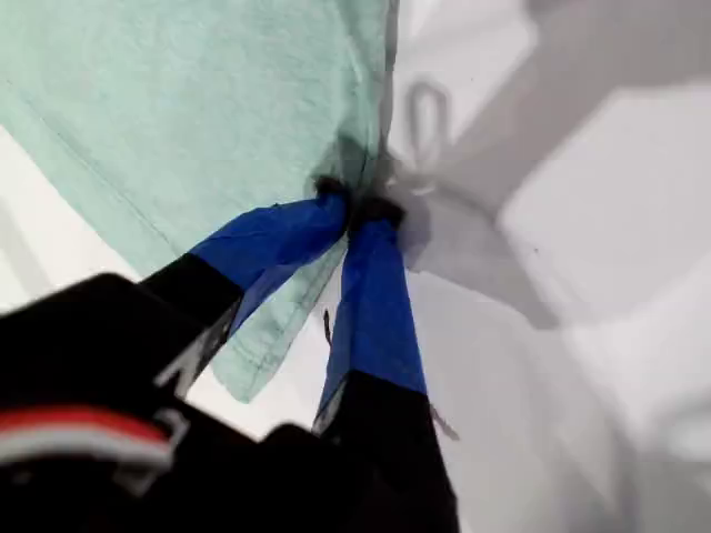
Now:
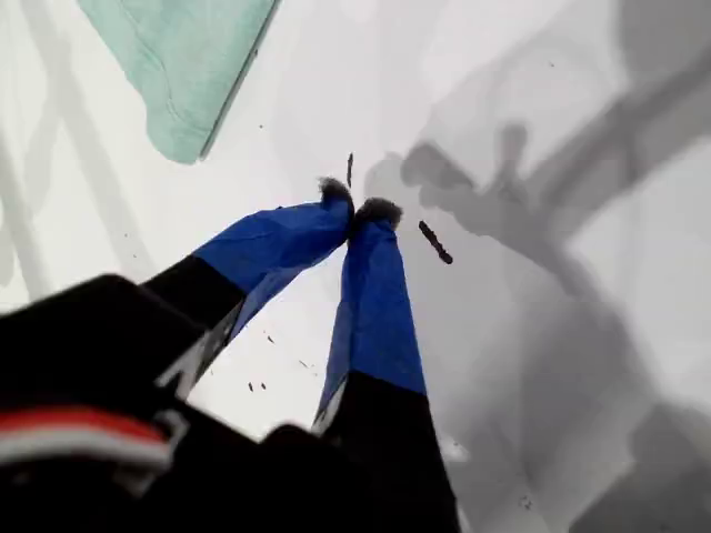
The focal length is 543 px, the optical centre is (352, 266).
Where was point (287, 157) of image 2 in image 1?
[293, 360]
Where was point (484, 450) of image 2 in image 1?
out of view
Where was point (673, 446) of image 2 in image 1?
out of view
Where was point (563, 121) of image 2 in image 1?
[581, 370]
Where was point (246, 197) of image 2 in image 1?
[253, 390]
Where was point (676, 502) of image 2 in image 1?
out of view
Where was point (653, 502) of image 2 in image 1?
out of view
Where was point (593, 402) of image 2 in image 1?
out of view
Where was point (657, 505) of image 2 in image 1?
out of view
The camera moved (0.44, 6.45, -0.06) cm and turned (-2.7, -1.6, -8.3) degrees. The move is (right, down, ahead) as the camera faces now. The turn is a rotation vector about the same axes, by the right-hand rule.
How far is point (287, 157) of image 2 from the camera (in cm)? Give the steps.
Same point in image 1: (293, 360)
Lens distortion: small
With the camera's turn undone = (293, 360) rotated by (2.7, 1.6, 8.3) degrees = (298, 325)
Parallax in y = 325 - 157 = 168 px
Pixels from centre = 325 - 266 = 59 px
Depth = (focal length * move down - pixels from centre * move ahead) / parallax = (543 * 6.45 - 59 * (-0.06)) / 168 = (3502.35 - (-3.54)) / 168 = 3505.89 / 168 = 20.9 cm
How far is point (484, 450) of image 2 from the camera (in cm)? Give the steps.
Same point in image 1: out of view, so can't triangulate
Estimated depth: about 17.3 cm
